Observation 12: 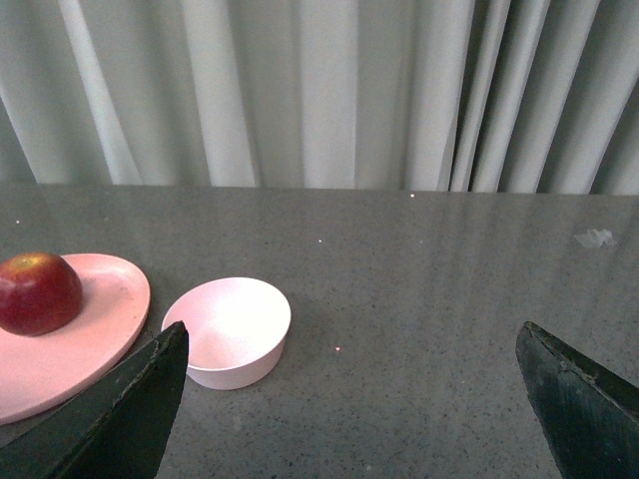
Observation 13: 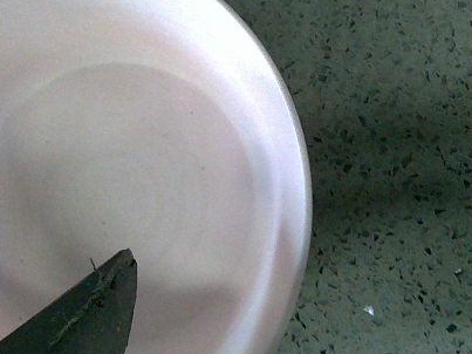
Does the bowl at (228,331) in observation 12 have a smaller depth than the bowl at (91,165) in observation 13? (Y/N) N
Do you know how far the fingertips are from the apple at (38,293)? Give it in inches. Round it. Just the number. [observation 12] 16
